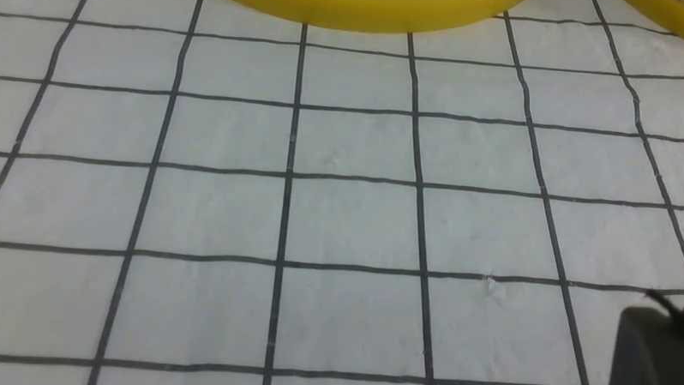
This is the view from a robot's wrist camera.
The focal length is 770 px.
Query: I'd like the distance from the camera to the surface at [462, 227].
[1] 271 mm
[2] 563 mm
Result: [1]
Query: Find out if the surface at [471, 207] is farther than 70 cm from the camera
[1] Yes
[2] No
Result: [2]
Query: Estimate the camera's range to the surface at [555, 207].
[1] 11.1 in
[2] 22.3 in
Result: [1]
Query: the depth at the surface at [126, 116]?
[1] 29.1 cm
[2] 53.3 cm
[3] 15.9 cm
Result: [1]
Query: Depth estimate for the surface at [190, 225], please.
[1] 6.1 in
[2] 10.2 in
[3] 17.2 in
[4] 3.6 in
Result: [2]
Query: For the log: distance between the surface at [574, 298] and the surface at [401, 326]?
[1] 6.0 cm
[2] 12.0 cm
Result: [1]
